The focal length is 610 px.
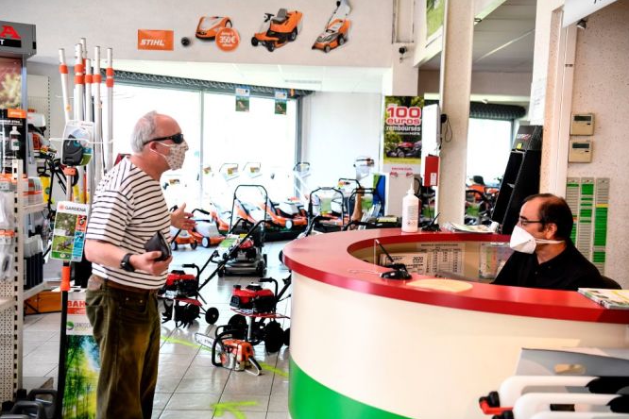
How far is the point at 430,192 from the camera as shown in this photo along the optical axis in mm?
10875

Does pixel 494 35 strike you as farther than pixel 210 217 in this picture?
No

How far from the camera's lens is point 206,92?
12.8m

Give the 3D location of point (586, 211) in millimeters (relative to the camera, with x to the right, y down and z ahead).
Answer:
(1909, 17, 4297)

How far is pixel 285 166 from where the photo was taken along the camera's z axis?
47.1 ft

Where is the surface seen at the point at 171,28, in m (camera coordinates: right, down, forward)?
(-2.15, -2.71, 9.16)

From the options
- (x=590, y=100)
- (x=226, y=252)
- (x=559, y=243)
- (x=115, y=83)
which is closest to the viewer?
(x=559, y=243)

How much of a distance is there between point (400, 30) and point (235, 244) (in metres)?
4.56

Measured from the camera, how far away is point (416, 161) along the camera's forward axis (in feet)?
30.7

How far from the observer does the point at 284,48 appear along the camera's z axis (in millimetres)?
9232

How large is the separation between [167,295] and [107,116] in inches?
89.1

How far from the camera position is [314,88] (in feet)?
40.8

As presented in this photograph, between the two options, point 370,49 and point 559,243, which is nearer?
point 559,243

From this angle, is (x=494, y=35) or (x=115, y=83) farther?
(x=115, y=83)

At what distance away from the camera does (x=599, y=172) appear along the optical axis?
14.0ft

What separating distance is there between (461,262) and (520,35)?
20.4 feet

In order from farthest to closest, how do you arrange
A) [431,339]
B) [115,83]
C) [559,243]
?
[115,83] > [559,243] > [431,339]

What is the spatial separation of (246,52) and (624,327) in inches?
315

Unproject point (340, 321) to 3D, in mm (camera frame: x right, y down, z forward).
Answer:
(110, 472, 2578)

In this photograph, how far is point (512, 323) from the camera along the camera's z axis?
2137 millimetres

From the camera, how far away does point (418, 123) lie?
29.8ft

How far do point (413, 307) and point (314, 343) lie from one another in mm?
625

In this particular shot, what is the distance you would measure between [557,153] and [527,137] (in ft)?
0.90
